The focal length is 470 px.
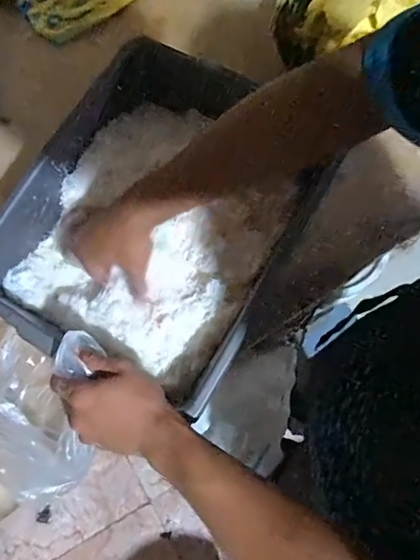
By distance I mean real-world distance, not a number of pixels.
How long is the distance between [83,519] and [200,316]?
103.5cm

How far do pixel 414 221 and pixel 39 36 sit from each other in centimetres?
64.4

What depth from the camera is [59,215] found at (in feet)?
2.006

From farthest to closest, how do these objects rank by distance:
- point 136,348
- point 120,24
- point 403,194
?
1. point 120,24
2. point 403,194
3. point 136,348

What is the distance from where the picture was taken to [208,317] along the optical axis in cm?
53.7

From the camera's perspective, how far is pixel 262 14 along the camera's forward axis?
0.736 metres

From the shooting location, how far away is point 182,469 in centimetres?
39.5

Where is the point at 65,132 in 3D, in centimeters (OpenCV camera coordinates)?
(-18.1, -18.2, 56.8)

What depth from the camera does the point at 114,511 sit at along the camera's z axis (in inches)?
51.67

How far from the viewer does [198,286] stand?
564mm

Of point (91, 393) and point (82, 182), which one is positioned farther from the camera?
point (82, 182)

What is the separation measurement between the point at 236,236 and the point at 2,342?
0.329m

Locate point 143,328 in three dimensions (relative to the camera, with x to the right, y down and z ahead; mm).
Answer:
(-81, 57, 551)

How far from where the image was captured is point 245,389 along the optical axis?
1027 millimetres

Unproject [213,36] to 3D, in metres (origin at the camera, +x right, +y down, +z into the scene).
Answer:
(0.000, -0.390, 0.764)

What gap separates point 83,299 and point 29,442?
0.175 metres

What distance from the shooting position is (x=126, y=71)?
1.869ft

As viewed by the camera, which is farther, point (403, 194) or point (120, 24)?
point (120, 24)

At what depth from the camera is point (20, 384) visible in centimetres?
56.8

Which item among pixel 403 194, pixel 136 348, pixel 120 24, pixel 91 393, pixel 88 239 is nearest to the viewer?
pixel 91 393

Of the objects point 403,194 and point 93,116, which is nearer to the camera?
point 93,116

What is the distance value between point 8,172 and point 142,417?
0.446 metres

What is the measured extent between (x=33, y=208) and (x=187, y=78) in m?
0.248
